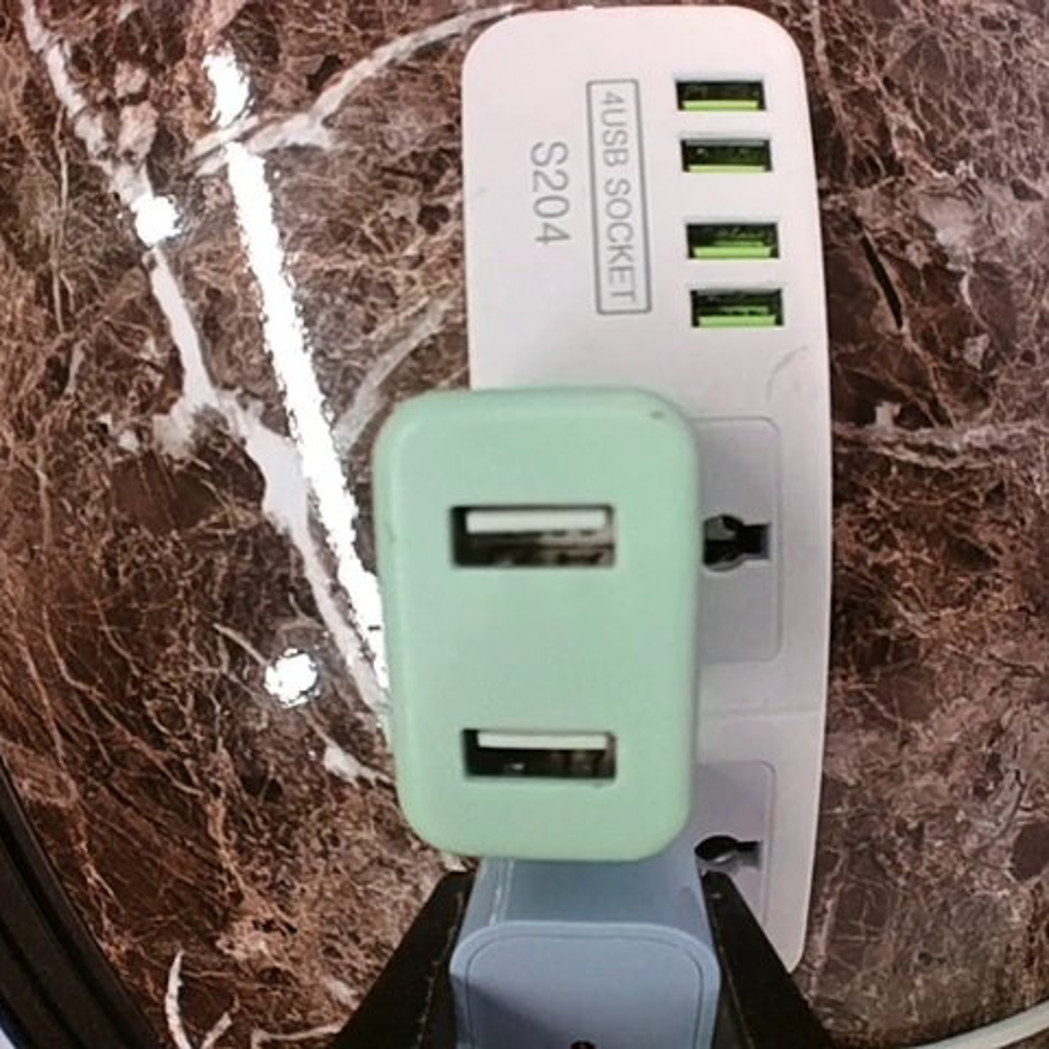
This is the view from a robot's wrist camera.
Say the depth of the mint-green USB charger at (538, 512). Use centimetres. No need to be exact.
6 centimetres.

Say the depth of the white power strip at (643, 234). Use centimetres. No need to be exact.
9 centimetres.

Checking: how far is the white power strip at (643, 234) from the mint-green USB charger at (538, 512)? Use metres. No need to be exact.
0.06 metres.

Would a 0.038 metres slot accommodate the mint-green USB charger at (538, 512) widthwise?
Yes.

